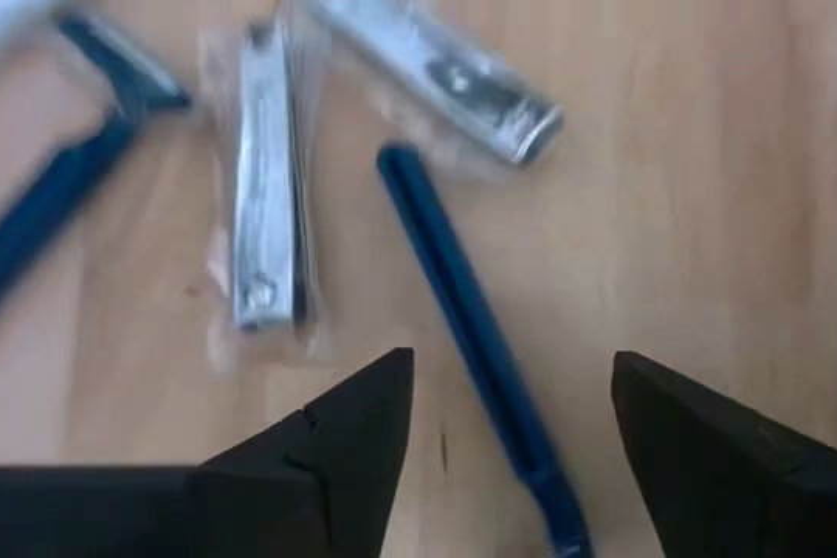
1. For a straight-on approach to the blue handle near (58, 192), what lateral and vertical repositioning does the gripper need first? [centimeters]
left 12 centimetres / up 3 centimetres
